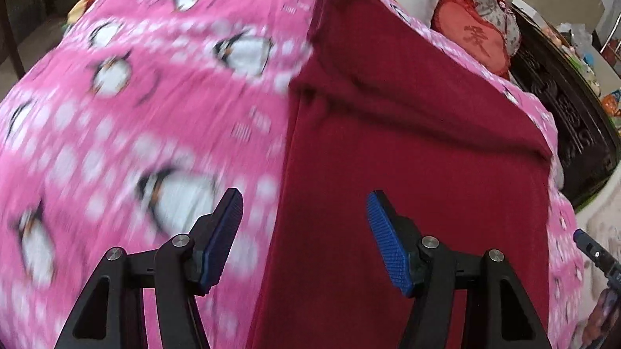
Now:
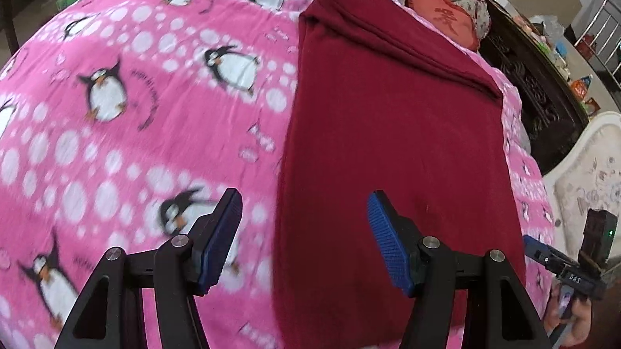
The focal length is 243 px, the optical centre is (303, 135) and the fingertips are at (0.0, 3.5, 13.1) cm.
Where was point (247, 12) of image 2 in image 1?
[210, 87]
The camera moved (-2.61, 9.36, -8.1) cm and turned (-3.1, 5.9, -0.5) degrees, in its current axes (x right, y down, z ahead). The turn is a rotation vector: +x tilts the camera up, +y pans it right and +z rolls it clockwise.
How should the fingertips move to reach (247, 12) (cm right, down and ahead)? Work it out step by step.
In image 1: (210, 87)
Lens distortion: large, but it mostly cancels out here
Without the rotation = (210, 87) rotated by (3.1, -5.9, 0.5) degrees = (179, 70)
Disparity in x = 179 - 247 = -68 px
Pixels from centre = 179 - 303 = -124 px
Depth = (focal length * move right - pixels from centre * move ahead) / disparity = (243 * (-2.61) - (-124) * (-8.1)) / (-68) = (-634.23 - 1004.4) / (-68) = -1638.63 / (-68) = 24.1 cm
Right of the camera ~ -6.2 cm
Down from the camera ~ -13.8 cm
From the fingertips = (right, down, depth) - fingertips = (-6.2, -13.8, 24.1) - (0.0, 3.5, 13.1) = (-6.2, -17.3, 11.0) cm
Between the fingers? no
